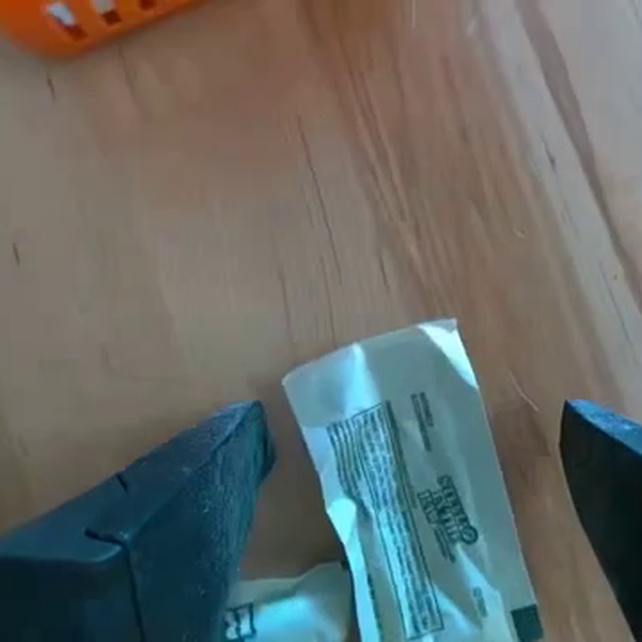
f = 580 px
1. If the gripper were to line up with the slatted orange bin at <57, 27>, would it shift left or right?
Left, that's it.
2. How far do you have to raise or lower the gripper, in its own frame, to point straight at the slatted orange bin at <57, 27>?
Move 0.069 m up.
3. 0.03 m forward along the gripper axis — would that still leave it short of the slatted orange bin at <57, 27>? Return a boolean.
false
